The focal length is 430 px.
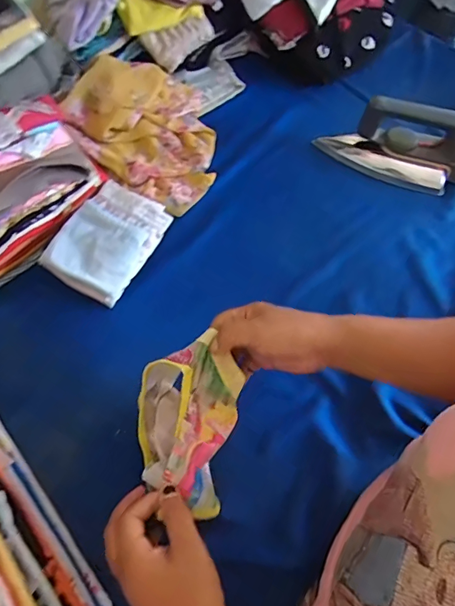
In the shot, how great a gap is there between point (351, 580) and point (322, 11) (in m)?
0.794

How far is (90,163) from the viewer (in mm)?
579

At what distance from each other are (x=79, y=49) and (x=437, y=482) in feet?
2.381

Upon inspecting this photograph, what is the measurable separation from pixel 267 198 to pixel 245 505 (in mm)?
418

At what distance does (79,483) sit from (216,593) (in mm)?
227

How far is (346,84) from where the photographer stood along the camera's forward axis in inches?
29.99

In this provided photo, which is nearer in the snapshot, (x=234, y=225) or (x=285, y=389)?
(x=285, y=389)

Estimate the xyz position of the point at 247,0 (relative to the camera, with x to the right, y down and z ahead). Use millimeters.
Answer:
(33, -507, 713)

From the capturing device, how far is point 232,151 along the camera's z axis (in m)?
0.655

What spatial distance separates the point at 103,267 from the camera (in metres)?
0.538

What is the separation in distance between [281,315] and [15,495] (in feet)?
1.033

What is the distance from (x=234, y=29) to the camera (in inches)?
29.05

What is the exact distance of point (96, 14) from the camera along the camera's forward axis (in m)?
0.630

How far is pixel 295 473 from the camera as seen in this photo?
0.448 m

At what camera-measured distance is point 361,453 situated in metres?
0.455

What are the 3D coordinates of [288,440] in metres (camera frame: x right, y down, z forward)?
(0.066, 0.150, 0.463)

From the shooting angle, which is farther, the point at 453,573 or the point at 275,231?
the point at 275,231

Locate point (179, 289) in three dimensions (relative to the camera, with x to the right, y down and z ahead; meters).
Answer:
(-0.069, -0.019, 0.610)

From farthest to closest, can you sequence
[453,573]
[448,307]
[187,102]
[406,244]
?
[187,102] > [406,244] > [448,307] > [453,573]

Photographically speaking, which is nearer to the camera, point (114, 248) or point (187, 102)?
point (114, 248)

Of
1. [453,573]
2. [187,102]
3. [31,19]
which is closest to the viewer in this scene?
[453,573]

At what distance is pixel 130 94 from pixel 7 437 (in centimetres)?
51.3

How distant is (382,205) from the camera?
2.034 ft
